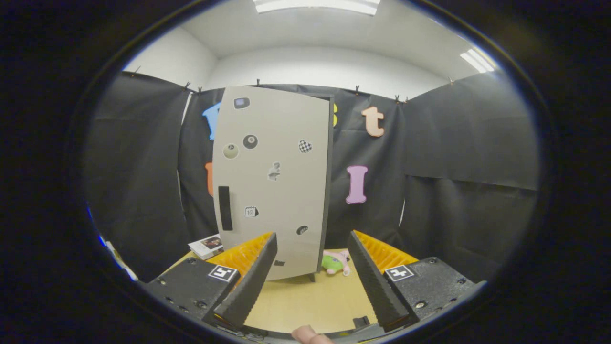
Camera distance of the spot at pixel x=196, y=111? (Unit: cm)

about 88.6 centimeters

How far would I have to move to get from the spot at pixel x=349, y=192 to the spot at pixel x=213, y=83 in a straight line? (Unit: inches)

about 64.0 inches

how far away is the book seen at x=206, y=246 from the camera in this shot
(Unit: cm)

about 64.4 centimeters

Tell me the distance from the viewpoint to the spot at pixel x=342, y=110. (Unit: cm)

about 102.9 centimeters

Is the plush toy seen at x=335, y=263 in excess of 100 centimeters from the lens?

no

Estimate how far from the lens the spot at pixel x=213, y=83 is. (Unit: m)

about 0.967 meters

